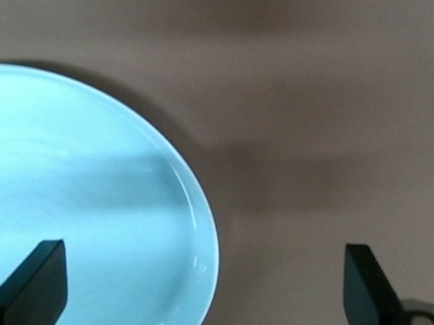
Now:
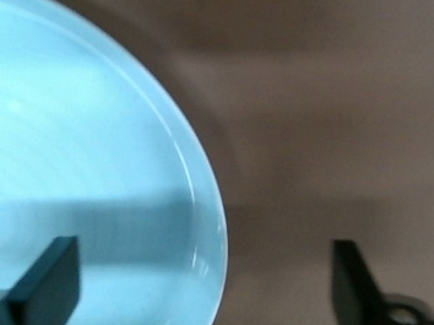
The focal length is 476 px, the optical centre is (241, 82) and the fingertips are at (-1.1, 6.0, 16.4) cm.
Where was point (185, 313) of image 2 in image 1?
[189, 299]
